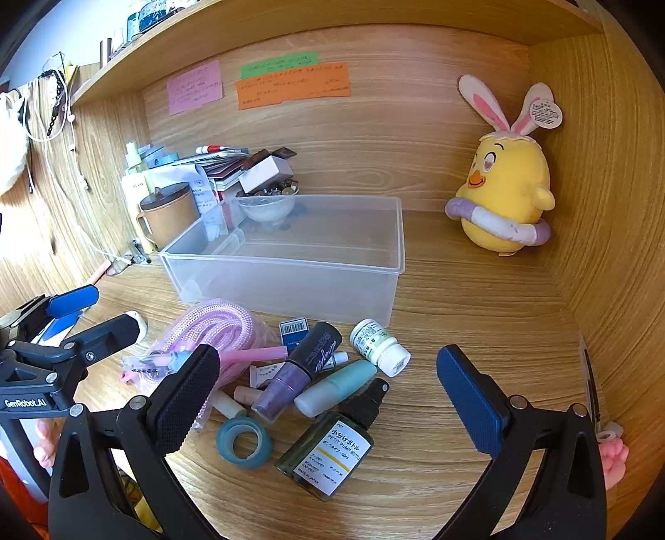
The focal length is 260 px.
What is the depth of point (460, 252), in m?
0.332
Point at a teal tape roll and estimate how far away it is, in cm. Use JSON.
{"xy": [245, 443], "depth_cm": 15.9}
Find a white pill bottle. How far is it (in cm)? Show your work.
Position in the image: (380, 347)
Endpoints: (368, 360), (390, 335)
Apparent size = sqrt((390 - 368)**2 + (360 - 335)**2) = 33 px
Actual size ~ 2.7 cm
Distance = focal length * actual size / apparent size = 260 * 2.7 / 33 = 21.3 cm
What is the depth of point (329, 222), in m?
0.353
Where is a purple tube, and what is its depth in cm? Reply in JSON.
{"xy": [299, 370], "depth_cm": 17.2}
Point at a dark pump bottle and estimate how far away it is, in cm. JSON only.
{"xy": [328, 445], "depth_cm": 12.4}
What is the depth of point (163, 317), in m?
0.276
